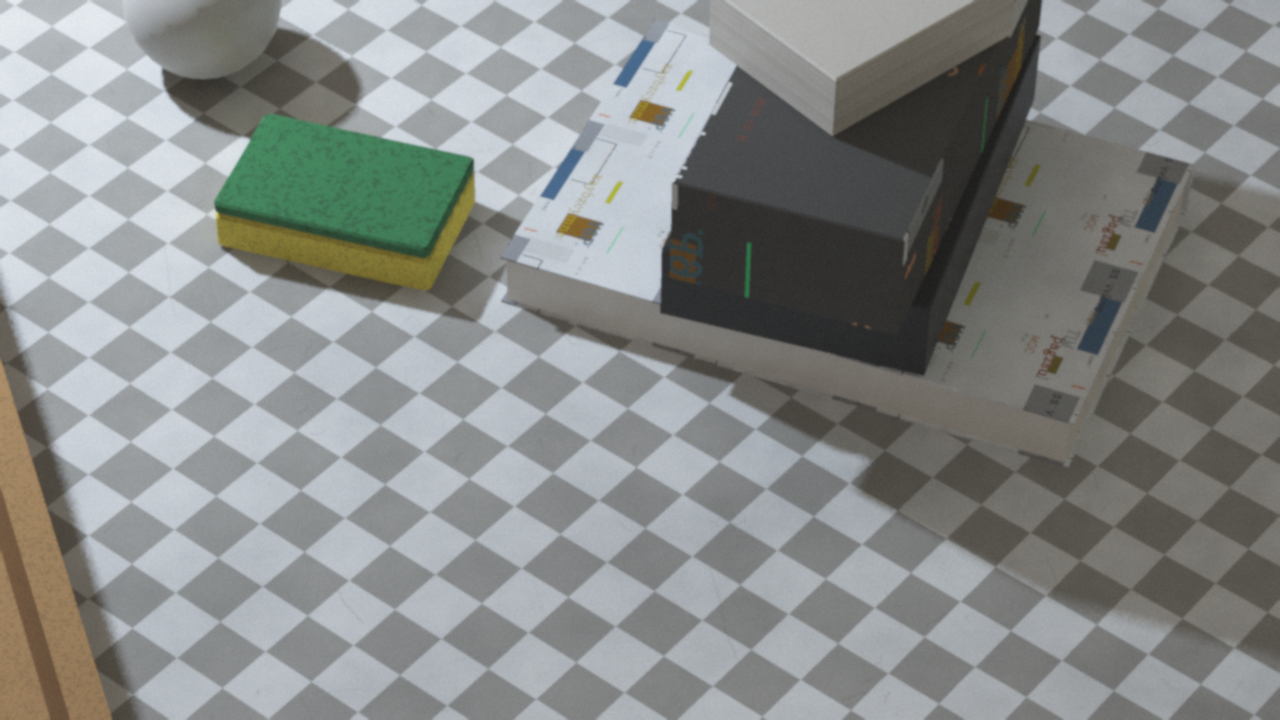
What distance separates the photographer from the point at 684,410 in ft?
4.708

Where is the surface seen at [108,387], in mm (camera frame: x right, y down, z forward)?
(-206, 11, 1441)

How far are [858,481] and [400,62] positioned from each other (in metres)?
0.308

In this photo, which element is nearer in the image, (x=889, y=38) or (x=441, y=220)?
(x=889, y=38)

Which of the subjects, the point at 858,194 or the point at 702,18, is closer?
the point at 858,194

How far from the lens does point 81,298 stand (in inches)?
58.14

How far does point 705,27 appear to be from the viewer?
5.259ft

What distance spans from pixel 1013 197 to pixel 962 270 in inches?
2.26

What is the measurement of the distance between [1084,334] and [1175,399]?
0.045 m

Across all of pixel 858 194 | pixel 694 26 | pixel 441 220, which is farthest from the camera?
pixel 694 26

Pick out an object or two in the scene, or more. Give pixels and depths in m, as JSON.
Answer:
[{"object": "sponge", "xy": [346, 201], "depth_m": 1.483}]

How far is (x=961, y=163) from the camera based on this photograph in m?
1.416

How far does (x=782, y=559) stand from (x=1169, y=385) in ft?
0.590

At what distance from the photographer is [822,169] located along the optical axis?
4.501 feet

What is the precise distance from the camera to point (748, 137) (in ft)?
4.543

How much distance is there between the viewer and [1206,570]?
54.24 inches

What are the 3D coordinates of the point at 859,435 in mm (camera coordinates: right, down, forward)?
(84, 29, 1426)

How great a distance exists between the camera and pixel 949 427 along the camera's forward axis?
142.8 cm
